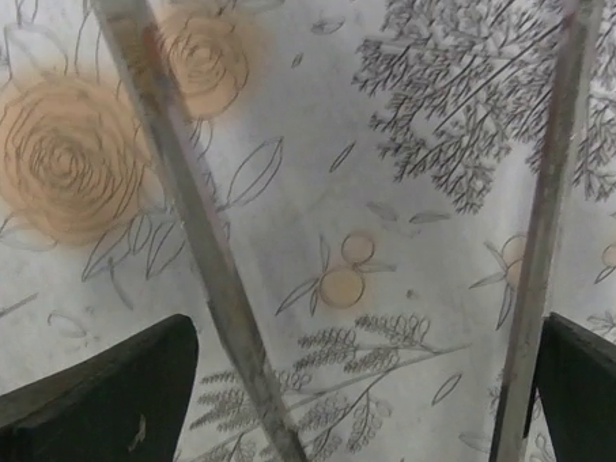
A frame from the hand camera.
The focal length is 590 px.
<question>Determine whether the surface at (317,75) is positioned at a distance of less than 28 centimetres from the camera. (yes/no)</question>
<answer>Yes</answer>
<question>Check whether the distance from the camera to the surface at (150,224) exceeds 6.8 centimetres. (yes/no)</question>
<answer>Yes</answer>
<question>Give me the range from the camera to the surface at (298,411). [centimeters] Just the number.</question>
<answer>15.6</answer>
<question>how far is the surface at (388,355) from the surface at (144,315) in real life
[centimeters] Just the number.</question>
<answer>6.5</answer>
